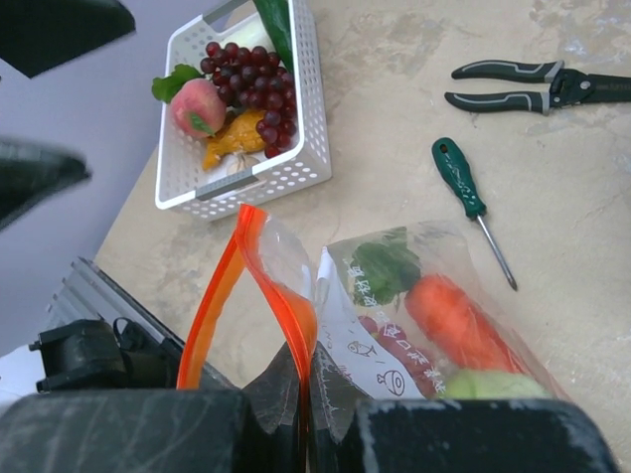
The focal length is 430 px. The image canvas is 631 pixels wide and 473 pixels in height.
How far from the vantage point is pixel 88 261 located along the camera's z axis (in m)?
0.697

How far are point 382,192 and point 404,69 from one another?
157 millimetres

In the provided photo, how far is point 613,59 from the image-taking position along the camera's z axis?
394mm

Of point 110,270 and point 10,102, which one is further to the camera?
point 110,270

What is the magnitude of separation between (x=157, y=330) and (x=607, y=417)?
0.490 m

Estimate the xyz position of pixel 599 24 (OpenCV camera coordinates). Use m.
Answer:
(0.269, -0.201, 0.411)

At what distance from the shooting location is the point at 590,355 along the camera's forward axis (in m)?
0.330

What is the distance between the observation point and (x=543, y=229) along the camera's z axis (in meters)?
0.376

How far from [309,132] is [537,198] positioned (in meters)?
0.230

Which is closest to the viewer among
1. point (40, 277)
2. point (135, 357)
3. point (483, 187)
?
point (483, 187)

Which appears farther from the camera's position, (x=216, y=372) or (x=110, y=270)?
(x=110, y=270)

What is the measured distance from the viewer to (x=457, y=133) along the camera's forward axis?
446mm

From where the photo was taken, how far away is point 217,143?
58.4cm

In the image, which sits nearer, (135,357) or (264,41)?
(135,357)

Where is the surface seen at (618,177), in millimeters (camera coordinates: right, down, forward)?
(253, -49, 360)

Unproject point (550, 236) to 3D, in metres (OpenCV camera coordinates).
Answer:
(0.201, 0.000, 0.372)

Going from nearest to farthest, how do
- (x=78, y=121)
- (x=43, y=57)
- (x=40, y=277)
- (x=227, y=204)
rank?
1. (x=43, y=57)
2. (x=227, y=204)
3. (x=78, y=121)
4. (x=40, y=277)

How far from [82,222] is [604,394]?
0.711 meters

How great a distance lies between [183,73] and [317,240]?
0.301 metres

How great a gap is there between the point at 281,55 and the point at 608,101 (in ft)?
1.189

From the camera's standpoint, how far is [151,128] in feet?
2.341

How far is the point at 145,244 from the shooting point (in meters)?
0.637

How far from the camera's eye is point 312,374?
0.105 metres
